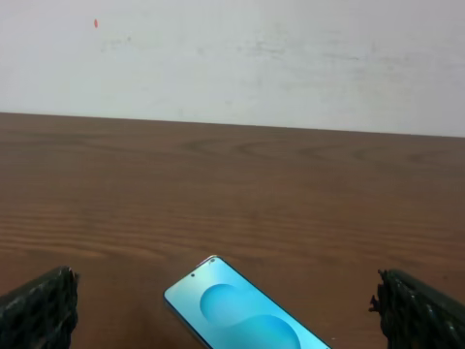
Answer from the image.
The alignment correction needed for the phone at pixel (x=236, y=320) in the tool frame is 0.01 meters right and 0.15 meters down.
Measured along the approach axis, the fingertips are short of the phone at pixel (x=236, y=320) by 0.11 meters.
